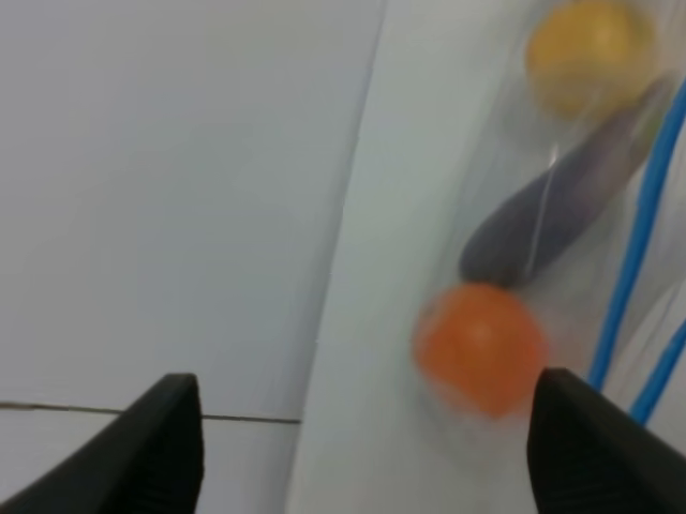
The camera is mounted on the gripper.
straight-line distance the blue strip located at (658, 163) to the eggplant located at (537, 224) (inches): 3.3
est. length of the eggplant (inches): 6.4
